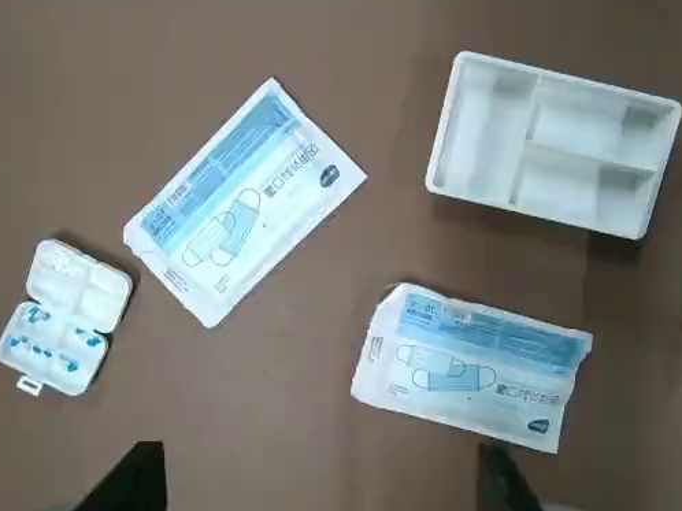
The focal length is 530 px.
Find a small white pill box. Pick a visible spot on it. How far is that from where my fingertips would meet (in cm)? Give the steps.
Where the fingertips would meet: at (324, 451), depth ~ 15.6 cm
Small white pill box: at (54, 340), depth ~ 60.1 cm
Forward = object depth - fingertip depth = 60.1 - 15.6 = 44.5 cm
Right of the fingertips ~ -33.2 cm
Down from the fingertips ~ 1.9 cm
Distance = sqrt(forward**2 + right**2 + down**2) = sqrt(44.5**2 + (-33.2)**2 + 1.9**2) = 55.6 cm
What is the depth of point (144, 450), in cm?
13.3
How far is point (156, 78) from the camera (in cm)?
57.1
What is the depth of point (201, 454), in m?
0.624
